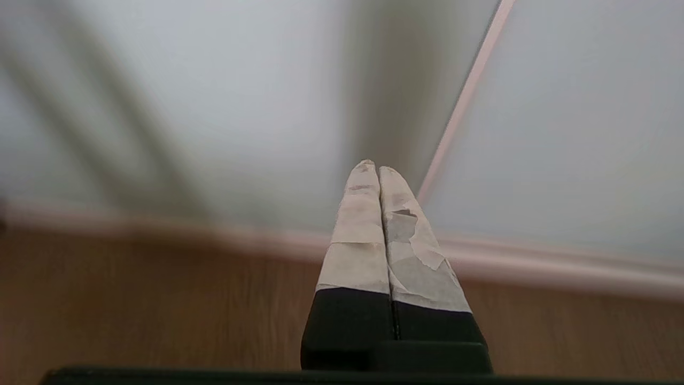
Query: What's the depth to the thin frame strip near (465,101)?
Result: about 36.2 cm
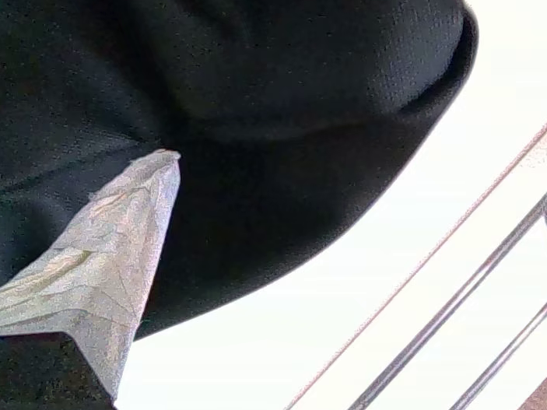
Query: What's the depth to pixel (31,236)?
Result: about 16.3 cm
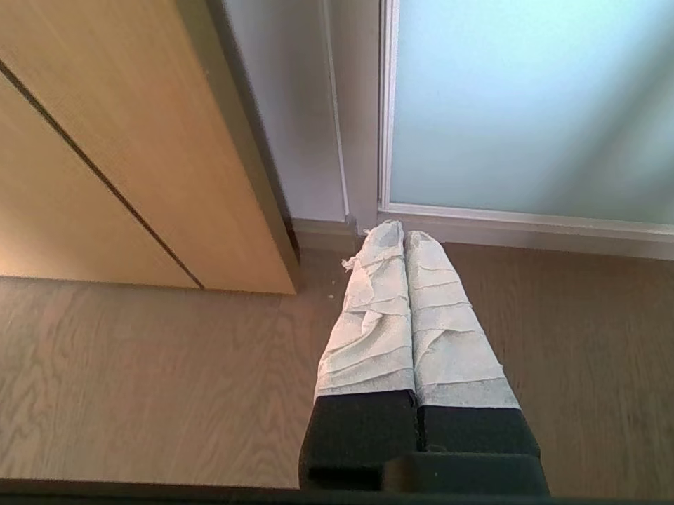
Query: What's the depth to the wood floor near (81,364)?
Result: about 71.0 cm
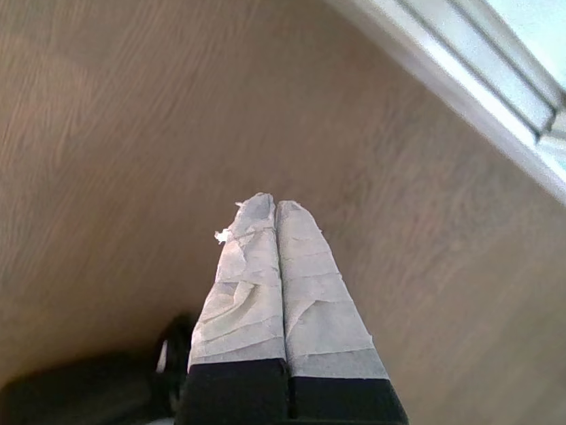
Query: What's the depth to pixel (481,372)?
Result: about 117.1 cm
